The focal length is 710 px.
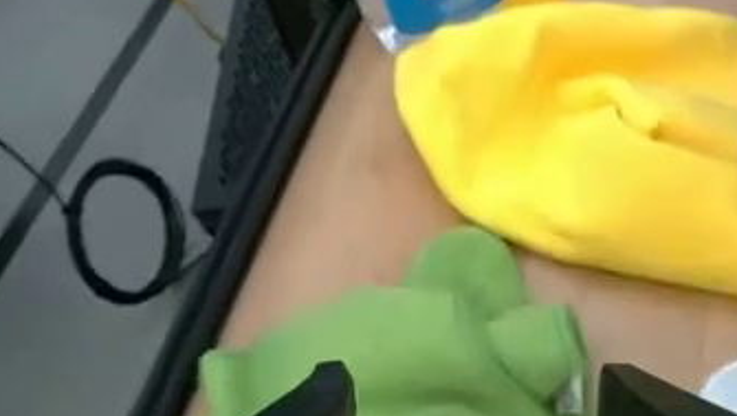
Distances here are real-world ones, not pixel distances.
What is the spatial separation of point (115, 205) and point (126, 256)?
0.480ft

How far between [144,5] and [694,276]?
82.12 inches

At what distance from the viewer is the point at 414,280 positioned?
0.365 m

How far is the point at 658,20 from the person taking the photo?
40.0 cm

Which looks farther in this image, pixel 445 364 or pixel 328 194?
pixel 328 194

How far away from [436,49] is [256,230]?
0.148m

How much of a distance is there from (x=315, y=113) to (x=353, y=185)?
0.068 m

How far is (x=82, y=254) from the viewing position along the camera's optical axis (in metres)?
1.279

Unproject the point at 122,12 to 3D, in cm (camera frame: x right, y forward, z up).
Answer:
(-70.7, 217.6, 55.7)

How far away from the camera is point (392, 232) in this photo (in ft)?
1.350

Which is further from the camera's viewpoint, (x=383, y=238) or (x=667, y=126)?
(x=383, y=238)

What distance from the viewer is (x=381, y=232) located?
0.413 meters

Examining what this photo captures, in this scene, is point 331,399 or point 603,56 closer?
point 331,399

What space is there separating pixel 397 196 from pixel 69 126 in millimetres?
1701

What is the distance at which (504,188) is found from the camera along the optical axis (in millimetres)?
387

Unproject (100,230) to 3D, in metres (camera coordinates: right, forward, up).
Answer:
(-0.575, 1.578, -0.052)

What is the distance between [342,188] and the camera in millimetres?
440

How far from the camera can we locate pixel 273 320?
396mm

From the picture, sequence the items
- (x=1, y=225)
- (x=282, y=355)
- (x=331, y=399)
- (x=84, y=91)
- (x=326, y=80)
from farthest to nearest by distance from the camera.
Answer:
(x=84, y=91) > (x=1, y=225) > (x=326, y=80) > (x=282, y=355) > (x=331, y=399)

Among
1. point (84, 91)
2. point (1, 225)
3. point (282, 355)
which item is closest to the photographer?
point (282, 355)

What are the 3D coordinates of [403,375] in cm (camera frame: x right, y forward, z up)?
(1.4, 27.5, -6.6)

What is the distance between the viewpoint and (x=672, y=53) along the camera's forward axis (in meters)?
0.396

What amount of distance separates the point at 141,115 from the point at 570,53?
5.349ft
